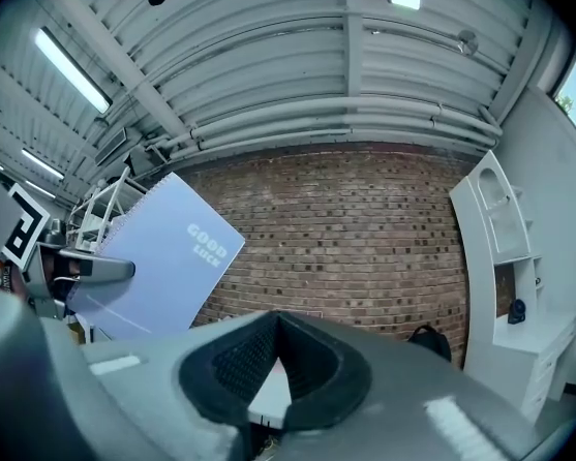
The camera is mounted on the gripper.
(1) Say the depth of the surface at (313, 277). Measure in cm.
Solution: 103.5 cm
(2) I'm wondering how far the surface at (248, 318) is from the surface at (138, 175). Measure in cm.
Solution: 291.9 cm
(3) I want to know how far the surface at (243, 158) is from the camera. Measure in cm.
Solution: 154.9 cm
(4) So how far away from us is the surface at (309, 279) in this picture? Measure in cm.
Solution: 103.6 cm
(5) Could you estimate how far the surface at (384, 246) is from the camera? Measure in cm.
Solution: 102.0 cm
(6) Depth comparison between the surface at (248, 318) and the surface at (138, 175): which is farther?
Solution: the surface at (138, 175)
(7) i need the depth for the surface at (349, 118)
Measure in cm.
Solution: 113.4 cm
